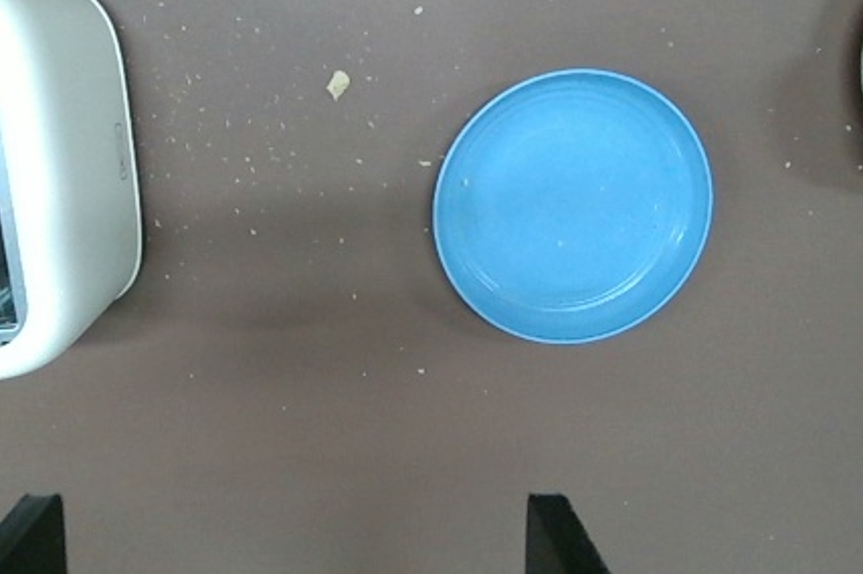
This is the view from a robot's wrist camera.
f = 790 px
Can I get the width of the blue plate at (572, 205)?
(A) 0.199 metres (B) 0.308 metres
(A)
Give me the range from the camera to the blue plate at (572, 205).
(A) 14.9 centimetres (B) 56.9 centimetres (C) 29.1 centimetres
(B)
